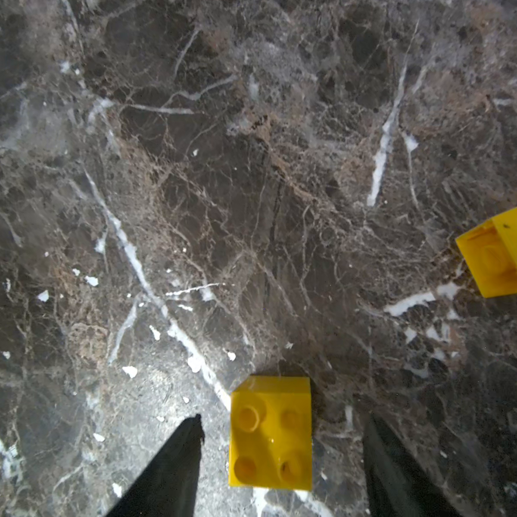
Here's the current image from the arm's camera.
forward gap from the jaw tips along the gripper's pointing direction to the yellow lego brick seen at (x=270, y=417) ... 0.014 m.
